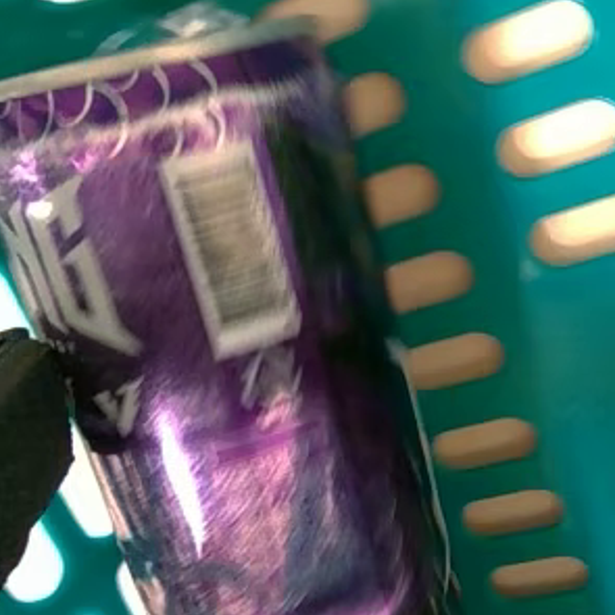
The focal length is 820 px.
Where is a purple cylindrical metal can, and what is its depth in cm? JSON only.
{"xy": [169, 186], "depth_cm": 10.7}
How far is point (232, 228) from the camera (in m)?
0.11
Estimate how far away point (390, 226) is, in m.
0.15
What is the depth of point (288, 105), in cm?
11.3
